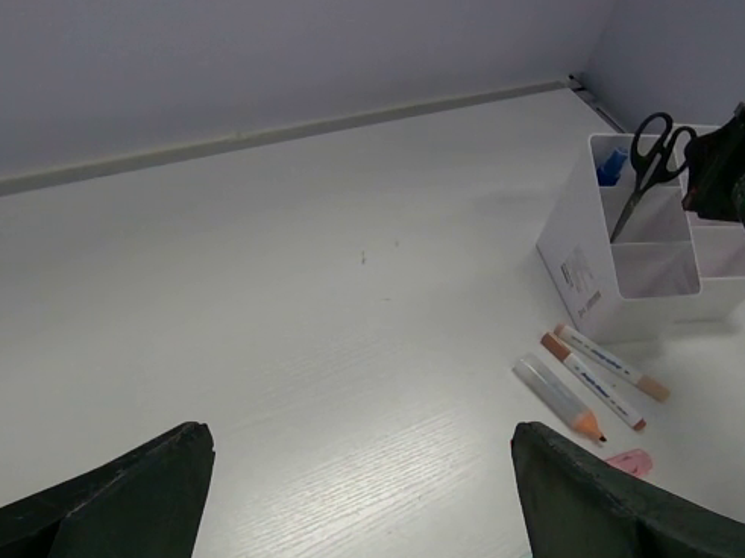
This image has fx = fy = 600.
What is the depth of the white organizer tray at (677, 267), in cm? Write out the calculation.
Real size ≈ 19.9 cm
Edges: (565, 188), (704, 319)
Apparent size = √((704 − 565)² + (319 − 188)²) = 191 px
Distance from the camera = focal length × real size / apparent size = 600 × 19.9 / 191 = 62.5 cm
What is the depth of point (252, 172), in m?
0.627
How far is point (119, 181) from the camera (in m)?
0.584
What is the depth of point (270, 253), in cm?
56.9
